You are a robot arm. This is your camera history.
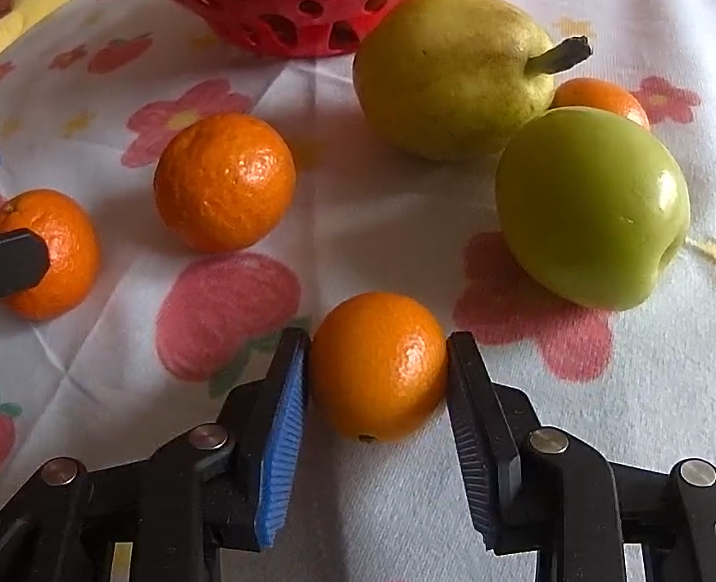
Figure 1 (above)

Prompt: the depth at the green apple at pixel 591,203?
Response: Somewhere near 0.106 m.

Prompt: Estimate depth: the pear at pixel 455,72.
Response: Looks like 0.131 m.

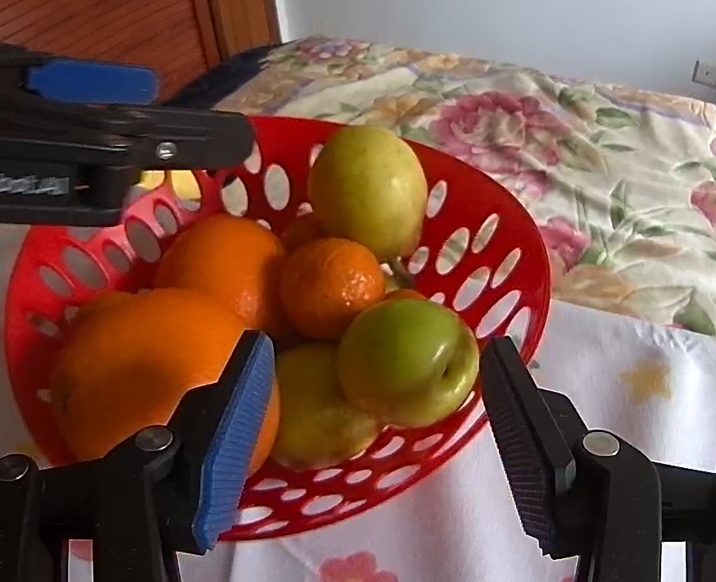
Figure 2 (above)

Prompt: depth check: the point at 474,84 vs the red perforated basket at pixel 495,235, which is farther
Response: The point at 474,84 is farther.

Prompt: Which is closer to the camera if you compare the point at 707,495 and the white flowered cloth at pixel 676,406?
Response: That would be the point at 707,495.

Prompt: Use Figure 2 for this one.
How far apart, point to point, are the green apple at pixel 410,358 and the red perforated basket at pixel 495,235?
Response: Just about 0.085 m.

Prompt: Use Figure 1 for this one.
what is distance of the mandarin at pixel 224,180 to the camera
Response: The depth is 0.139 m.

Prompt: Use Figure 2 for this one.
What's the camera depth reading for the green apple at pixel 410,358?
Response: I'd say 0.166 m.

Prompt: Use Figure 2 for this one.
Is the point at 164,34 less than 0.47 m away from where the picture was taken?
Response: no

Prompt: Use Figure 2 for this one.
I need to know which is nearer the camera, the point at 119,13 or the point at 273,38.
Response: It looks like the point at 119,13 is nearer.

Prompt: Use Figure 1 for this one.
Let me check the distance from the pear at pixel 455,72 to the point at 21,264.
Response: Roughly 0.142 m in a straight line.

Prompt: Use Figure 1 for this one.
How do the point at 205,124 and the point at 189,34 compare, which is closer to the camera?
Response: I'd say the point at 205,124.

